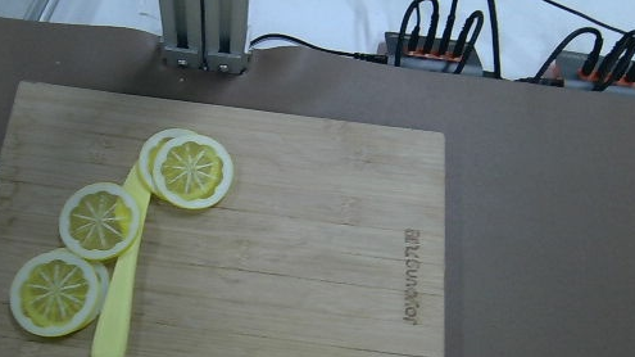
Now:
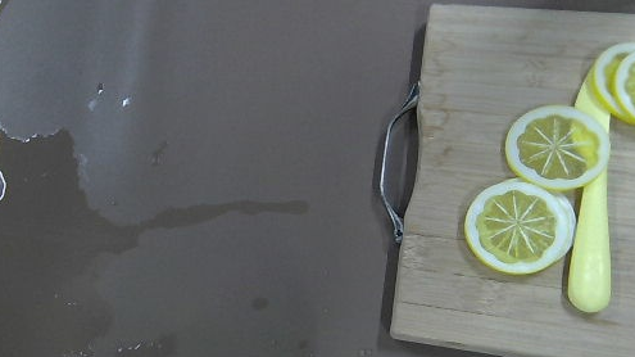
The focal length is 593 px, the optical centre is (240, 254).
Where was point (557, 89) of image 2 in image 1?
[115, 166]
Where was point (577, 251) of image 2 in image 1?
[104, 314]
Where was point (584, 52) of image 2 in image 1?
[144, 134]
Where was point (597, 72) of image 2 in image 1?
[143, 154]
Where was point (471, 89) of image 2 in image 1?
[42, 163]
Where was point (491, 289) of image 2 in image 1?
[30, 350]
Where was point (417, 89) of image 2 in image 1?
out of view
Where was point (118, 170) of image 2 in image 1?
out of view
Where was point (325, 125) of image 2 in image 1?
out of view
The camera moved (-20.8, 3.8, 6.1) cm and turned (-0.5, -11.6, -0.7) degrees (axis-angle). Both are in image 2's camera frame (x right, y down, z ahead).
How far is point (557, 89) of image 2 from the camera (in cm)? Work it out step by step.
In image 1: (115, 166)
Lens distortion: small
Without the rotation = (115, 166) rotated by (0.5, 11.6, 0.7) degrees = (238, 162)
Disparity in x = 238 - 557 = -319 px
Pixels from centre = 238 - 240 = -2 px
Depth = (focal length * move right - pixels from centre * move ahead) / disparity = (593 * (-20.8) - (-2) * 6.1) / (-319) = (-12334.4 - (-12.2)) / (-319) = -12322.2 / (-319) = 38.6 cm
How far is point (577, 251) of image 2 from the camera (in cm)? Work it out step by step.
In image 1: (104, 314)
Lens distortion: small
Without the rotation = (104, 314) rotated by (0.5, 11.6, 0.7) degrees = (226, 306)
Disparity in x = 226 - 577 = -351 px
Pixels from centre = 226 - 240 = -14 px
Depth = (focal length * move right - pixels from centre * move ahead) / disparity = (593 * (-20.8) - (-14) * 6.1) / (-351) = (-12334.4 - (-85.4)) / (-351) = -12249 / (-351) = 34.9 cm
